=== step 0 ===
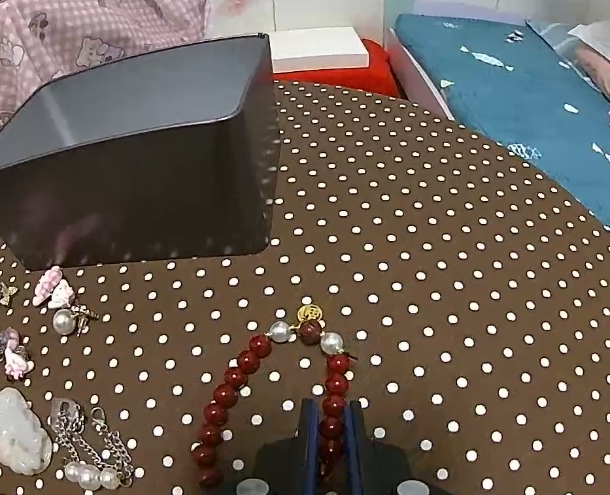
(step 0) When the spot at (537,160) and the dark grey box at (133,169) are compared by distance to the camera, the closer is the dark grey box at (133,169).
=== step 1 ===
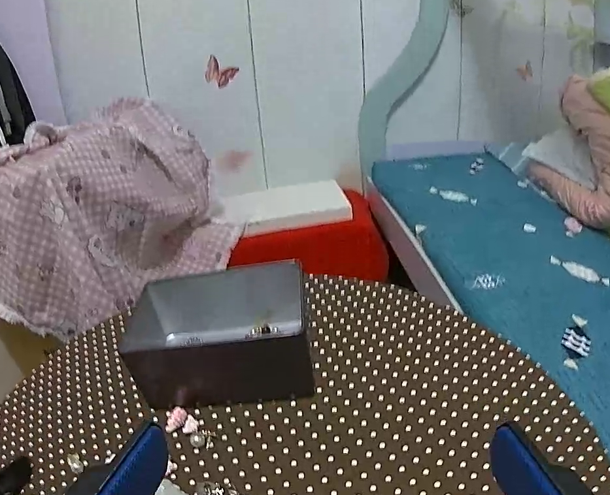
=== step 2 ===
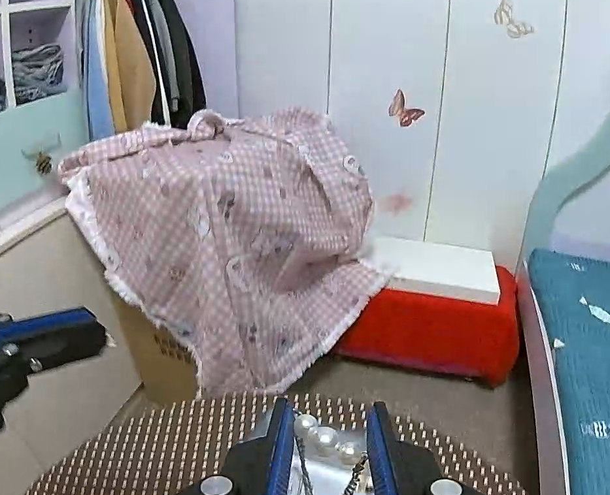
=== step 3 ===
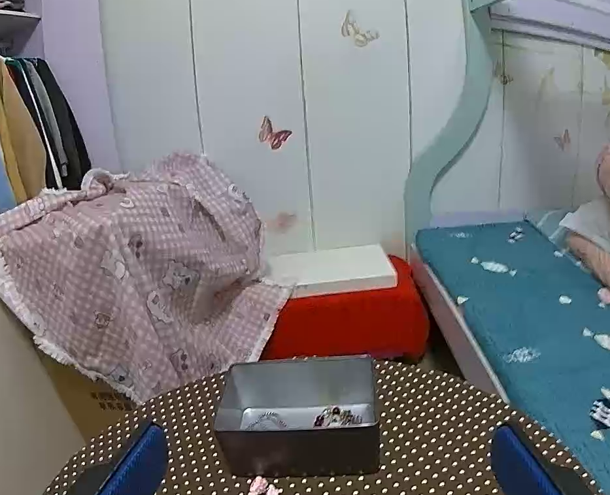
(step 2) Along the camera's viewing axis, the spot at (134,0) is 1.06 m out.
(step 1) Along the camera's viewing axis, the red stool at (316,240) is 1.32 m out.
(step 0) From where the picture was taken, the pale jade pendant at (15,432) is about 0.12 m away.
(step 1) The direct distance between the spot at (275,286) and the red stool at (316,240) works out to 0.98 m.
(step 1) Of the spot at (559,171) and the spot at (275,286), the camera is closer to the spot at (275,286).
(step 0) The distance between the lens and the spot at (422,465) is 0.11 m.
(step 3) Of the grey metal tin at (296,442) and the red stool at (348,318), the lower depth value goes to the grey metal tin.
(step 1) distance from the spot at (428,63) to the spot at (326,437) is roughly 1.48 m
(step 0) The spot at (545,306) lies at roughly 0.15 m from the camera.
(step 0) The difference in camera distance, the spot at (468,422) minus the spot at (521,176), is -0.08 m.
